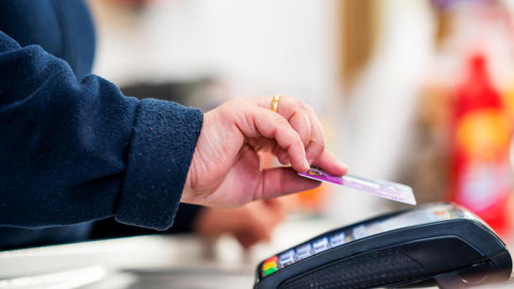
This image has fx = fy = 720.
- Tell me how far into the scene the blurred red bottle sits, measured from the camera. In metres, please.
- approx. 0.921 m
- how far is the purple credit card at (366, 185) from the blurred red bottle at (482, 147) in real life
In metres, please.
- approx. 0.455 m
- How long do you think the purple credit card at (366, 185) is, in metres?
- approx. 0.086 m
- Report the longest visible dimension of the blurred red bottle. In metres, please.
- approx. 0.231 m
